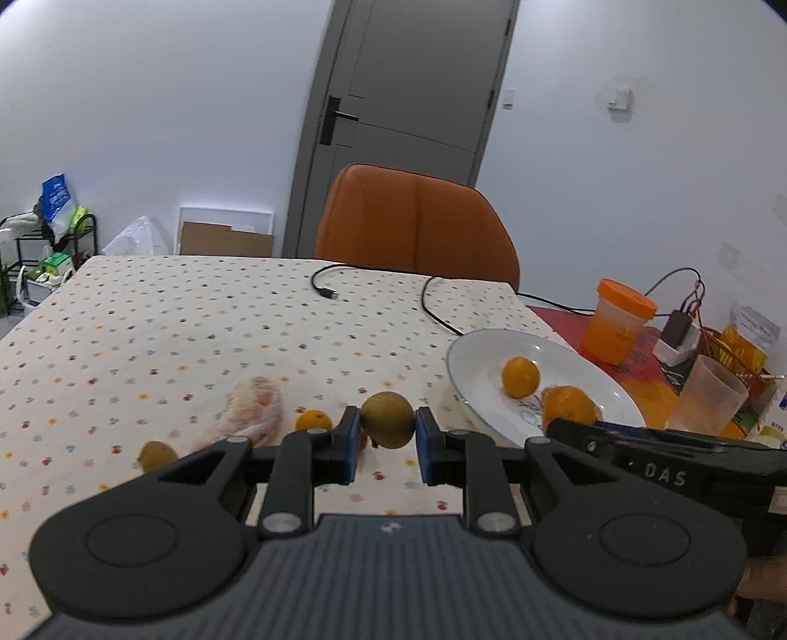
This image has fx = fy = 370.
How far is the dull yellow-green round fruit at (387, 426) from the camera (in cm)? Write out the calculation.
True size: about 2.4 cm
Endpoints: (387, 391), (387, 448)
Apparent size = 448 - 391 = 57 px
Depth = focal length * true size / apparent size = 370 * 2.4 / 57 = 15.6 cm
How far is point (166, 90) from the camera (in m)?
1.144
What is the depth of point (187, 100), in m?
1.204
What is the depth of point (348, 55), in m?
1.291
